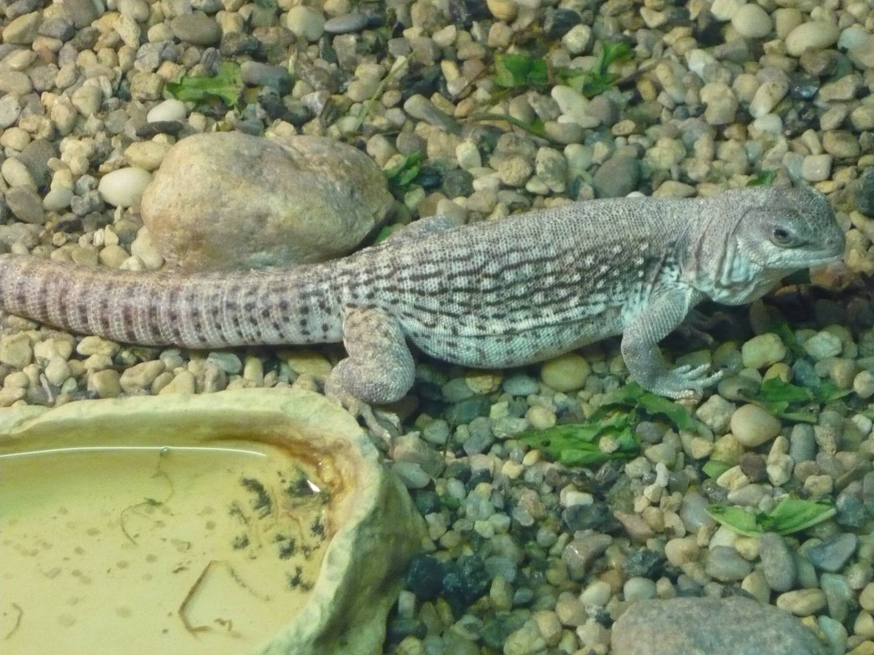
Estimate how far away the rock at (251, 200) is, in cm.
95.0
